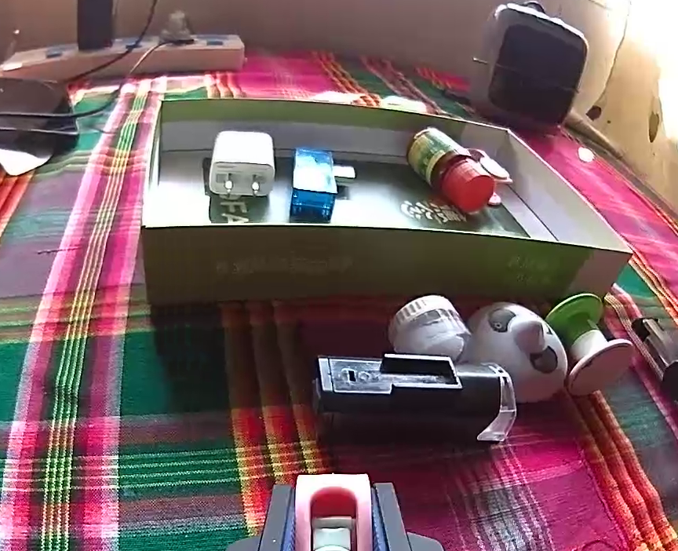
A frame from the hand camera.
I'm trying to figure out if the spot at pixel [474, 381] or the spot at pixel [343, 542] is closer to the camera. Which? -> spot at pixel [343, 542]
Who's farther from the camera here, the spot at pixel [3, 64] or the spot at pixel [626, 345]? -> spot at pixel [3, 64]
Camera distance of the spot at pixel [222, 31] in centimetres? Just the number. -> 56.6
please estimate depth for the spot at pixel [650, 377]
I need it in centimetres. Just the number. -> 20.7
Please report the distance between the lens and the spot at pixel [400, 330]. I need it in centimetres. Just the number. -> 16.7
